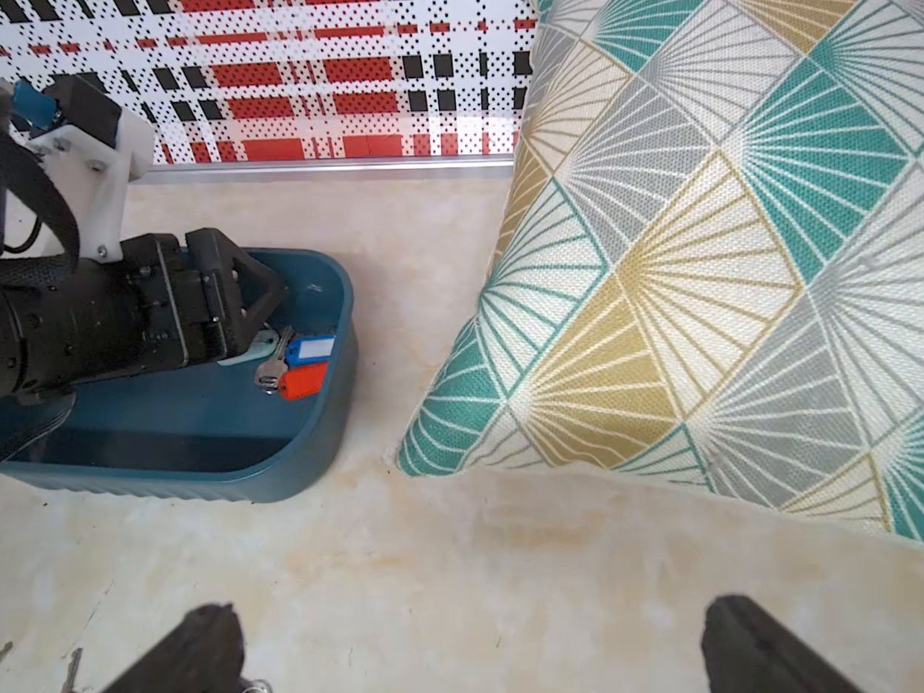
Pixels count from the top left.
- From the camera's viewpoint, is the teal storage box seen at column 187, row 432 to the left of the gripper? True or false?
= true
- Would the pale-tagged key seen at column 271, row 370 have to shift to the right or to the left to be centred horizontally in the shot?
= right
